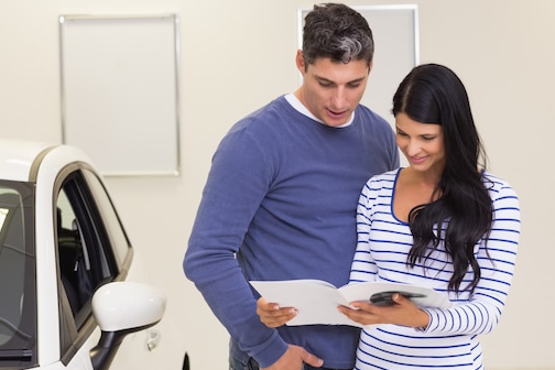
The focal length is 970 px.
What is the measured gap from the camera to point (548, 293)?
212 inches

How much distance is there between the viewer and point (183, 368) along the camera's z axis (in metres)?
3.34

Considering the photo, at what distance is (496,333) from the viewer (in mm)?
5417

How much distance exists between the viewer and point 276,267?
2.25 metres

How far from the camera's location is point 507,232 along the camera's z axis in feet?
6.75

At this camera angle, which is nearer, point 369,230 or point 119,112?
point 369,230

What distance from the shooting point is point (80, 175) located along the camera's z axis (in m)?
2.78

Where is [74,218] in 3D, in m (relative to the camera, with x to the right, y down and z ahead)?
(-0.58, 0.10, 2.75)

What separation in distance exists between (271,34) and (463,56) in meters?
1.05

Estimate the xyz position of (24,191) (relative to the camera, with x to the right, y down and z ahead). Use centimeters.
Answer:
(-58, 1, 222)

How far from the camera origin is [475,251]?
81.1 inches

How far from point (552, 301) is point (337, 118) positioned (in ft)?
11.7

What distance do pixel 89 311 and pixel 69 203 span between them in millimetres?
378

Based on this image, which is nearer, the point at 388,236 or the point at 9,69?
the point at 388,236

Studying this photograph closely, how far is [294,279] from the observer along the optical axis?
2247 mm

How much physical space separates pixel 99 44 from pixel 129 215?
944 millimetres

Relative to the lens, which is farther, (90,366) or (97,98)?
(97,98)

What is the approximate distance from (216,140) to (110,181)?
0.62 meters

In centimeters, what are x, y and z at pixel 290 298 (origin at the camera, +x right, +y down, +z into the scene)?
(3, 24, 200)

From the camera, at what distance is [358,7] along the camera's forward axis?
527 cm

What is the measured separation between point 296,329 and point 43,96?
3345 millimetres
